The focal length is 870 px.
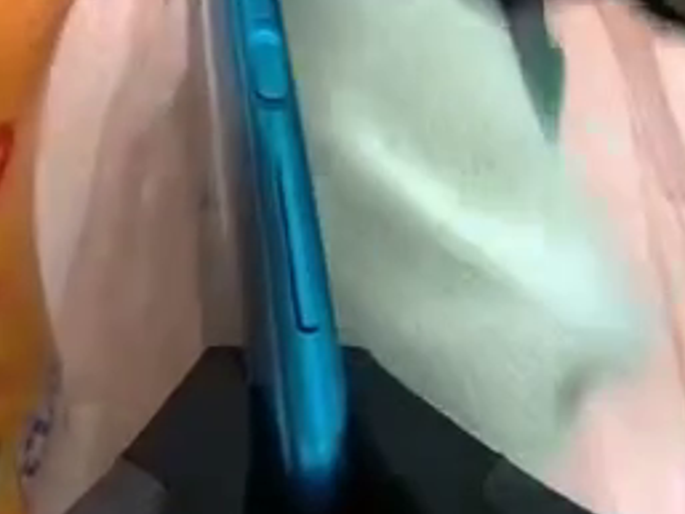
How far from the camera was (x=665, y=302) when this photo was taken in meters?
0.293

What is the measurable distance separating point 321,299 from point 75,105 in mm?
178

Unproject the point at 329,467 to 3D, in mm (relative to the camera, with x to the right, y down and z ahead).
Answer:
(-1, 20, 81)

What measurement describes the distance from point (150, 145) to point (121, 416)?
87mm

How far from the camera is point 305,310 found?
9.0 cm

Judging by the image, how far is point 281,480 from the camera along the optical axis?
82 millimetres

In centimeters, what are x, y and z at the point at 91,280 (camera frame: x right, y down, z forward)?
(-6.4, 0.6, 21.4)

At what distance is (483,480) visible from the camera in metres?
0.072

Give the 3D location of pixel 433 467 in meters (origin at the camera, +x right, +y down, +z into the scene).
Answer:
(0.007, 0.017, 0.074)

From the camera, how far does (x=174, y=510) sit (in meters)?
0.064

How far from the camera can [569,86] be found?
34.8 cm

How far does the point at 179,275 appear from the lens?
22.5cm

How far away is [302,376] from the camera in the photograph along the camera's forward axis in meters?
0.086

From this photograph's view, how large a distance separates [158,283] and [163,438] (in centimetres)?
14.8

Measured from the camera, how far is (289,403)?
3.31 inches
